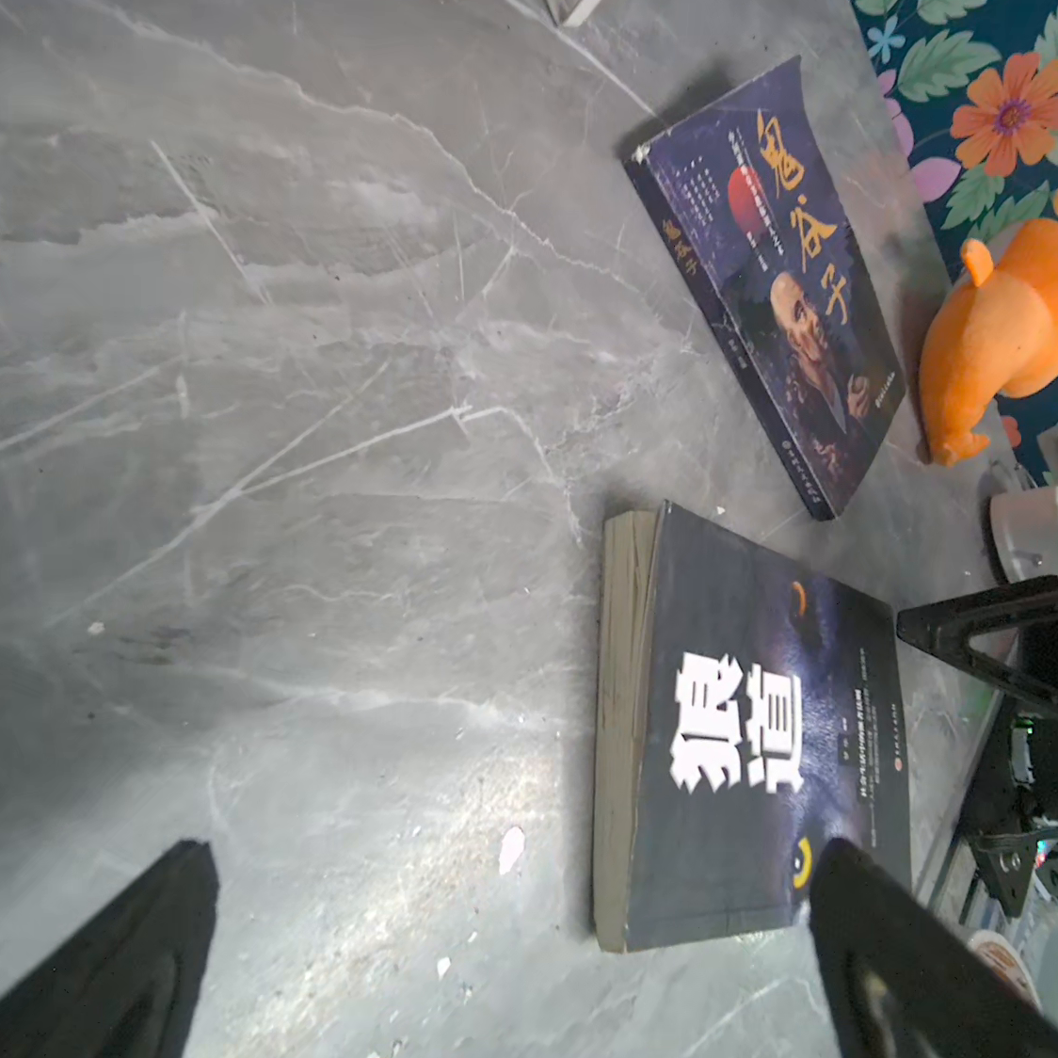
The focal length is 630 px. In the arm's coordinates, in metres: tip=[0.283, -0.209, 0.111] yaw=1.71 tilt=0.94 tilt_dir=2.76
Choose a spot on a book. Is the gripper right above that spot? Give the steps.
Book: at (752, 718)
Where the gripper would land: (303, 816)
Offset right in the image ≈ 0.182 m
Offset up in the image ≈ 0.025 m
Image right, in the arm's axes = (cos(yaw), sin(yaw)) = (cos(1.71), sin(1.71)) = (-0.139, 0.990)
Image up, in the arm's axes = (-sin(yaw), cos(yaw)) = (-0.990, -0.139)
Move = offset right × image right + offset up × image up = 0.182 × (-0.139, 0.990) + 0.025 × (-0.990, -0.139) = (-0.050, 0.177) m
Target = tip + move = (0.283, -0.209) + (-0.050, 0.177) = (0.233, -0.032) m
Length of the move = √((-0.050)² + 0.177²) = 0.184 m
Lined up (within 0.02 m)? 0.184 ≥ 0.02, so no
